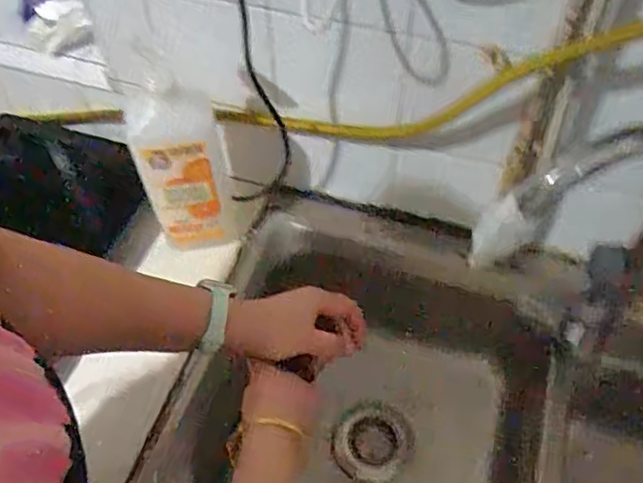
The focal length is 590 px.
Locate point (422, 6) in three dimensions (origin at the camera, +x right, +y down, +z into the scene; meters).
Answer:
(0.094, -0.219, 0.555)

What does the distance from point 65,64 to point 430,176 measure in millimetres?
518

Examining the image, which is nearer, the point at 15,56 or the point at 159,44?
the point at 159,44

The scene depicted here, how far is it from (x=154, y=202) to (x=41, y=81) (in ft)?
0.969

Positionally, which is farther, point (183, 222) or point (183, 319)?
point (183, 222)

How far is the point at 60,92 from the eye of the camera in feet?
2.729

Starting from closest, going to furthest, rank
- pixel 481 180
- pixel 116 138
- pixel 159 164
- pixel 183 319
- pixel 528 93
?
1. pixel 183 319
2. pixel 528 93
3. pixel 159 164
4. pixel 481 180
5. pixel 116 138

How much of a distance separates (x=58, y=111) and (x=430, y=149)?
53.3 centimetres

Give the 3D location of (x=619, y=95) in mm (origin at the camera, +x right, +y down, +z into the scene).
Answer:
(287, -140, 573)

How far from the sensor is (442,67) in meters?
0.616

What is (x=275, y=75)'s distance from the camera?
689mm

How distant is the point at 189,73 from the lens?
70.8cm

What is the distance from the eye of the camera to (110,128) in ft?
2.711

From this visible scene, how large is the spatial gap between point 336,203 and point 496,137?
0.238m

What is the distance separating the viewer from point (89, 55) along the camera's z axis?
783 mm

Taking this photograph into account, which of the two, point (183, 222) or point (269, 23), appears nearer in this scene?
point (269, 23)

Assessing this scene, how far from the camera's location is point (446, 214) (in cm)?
78.4

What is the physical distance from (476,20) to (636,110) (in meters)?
0.180

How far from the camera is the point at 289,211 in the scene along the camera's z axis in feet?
2.652

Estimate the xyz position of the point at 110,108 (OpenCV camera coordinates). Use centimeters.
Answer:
(-29.0, -18.3, 81.0)

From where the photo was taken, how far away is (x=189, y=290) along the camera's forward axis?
0.522 metres

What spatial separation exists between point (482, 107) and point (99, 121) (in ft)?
1.732

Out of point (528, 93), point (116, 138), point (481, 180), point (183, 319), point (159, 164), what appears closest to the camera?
point (183, 319)
